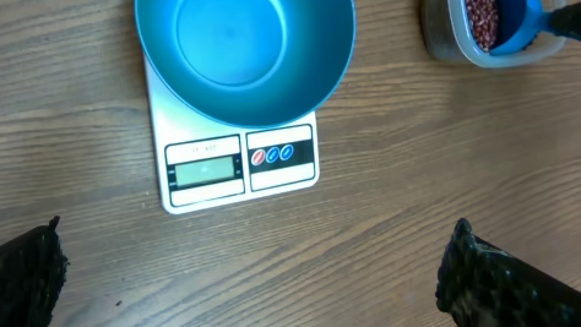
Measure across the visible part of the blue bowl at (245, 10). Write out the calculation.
Actual span ≈ 16.5 cm
Edges: (135, 12), (354, 12)
Span in pixels = 354 - 135 = 219 px
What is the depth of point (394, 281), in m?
0.434
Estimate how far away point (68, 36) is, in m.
0.333
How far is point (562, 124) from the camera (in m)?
0.545
